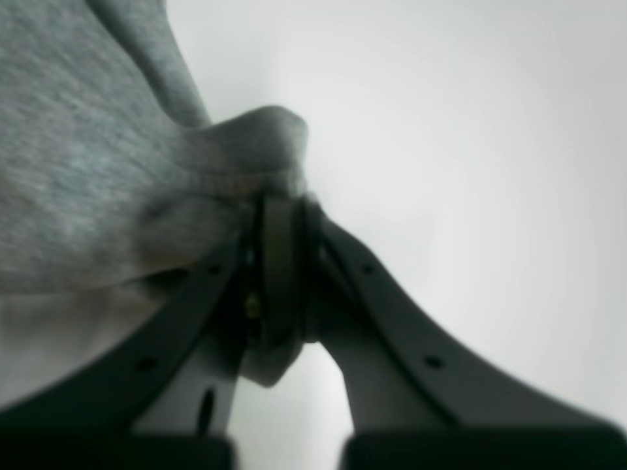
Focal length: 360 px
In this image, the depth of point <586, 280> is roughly 26.9 cm.
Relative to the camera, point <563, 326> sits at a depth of 25.2 cm.
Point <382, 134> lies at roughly 22.2 cm from the camera.
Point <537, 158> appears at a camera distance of 27.1 cm.
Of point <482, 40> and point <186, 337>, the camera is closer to point <186, 337>.
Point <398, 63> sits 23.7 cm from the camera.
